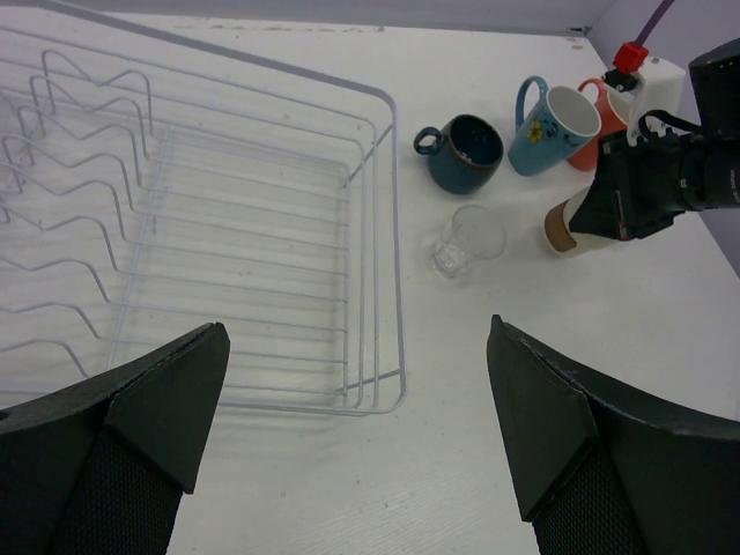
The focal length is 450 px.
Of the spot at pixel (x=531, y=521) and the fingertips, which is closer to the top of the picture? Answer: the fingertips
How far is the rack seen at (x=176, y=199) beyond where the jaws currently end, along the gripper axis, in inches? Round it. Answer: 11
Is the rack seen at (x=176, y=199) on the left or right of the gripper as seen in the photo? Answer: left
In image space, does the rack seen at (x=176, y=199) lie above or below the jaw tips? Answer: above
